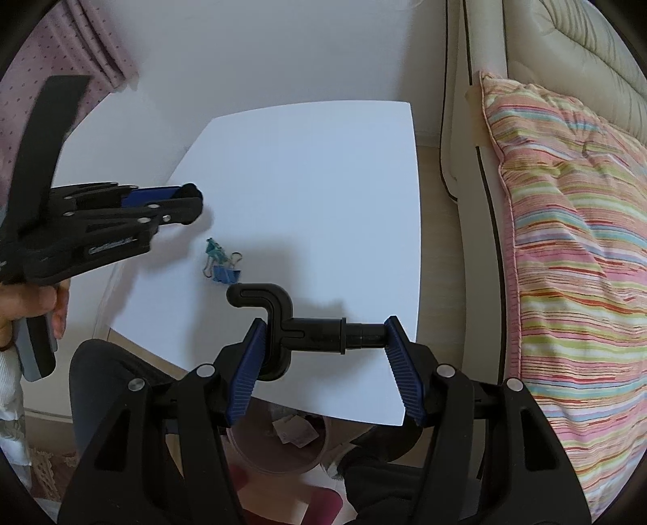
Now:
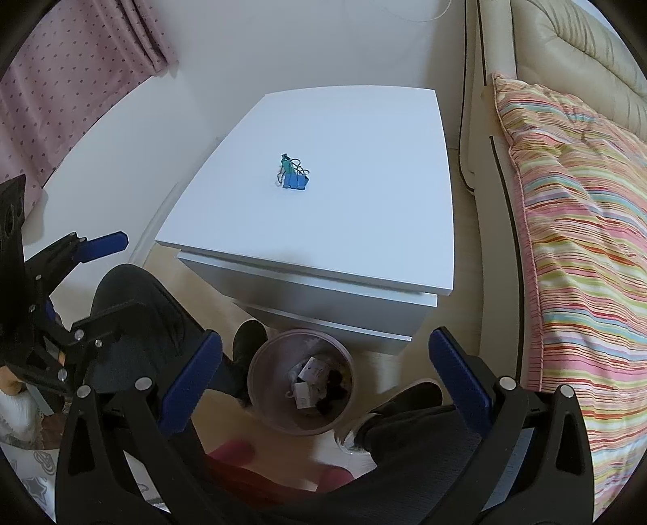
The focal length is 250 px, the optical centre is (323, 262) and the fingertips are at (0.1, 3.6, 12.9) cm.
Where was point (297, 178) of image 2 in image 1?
[226, 272]
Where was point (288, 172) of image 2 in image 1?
[215, 264]
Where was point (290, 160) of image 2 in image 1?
[216, 249]
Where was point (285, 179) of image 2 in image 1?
[214, 272]
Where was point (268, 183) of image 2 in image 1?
[195, 278]
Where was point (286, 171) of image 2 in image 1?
[214, 262]
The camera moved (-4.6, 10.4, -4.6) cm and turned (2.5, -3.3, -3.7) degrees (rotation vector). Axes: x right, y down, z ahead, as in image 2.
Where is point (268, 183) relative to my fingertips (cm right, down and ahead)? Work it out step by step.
Match in image 1: (195, 278)
Lens distortion: small
With the camera's turn undone = (195, 278) rotated by (-2.5, 3.3, 3.7) degrees = (211, 281)
Disparity in y = 281 − 183 = 98 px
Pixels from centre = 281 − 262 = 19 px
Depth = (focal length × move down − pixels from centre × move ahead) ÷ disparity = (250 × 10.4 − 19 × (-4.6)) ÷ 98 = (2600 − (-87.4)) ÷ 98 = 2687.4 ÷ 98 = 27.4 cm
Right of the camera ≈ -6.4 cm
Down from the camera ≈ -9.1 cm
From the fingertips = (right, down, depth) − fingertips = (-6.4, -9.1, 27.4) − (0.1, 3.6, 12.9) = (-6.5, -12.7, 14.5) cm
Between the fingers? no
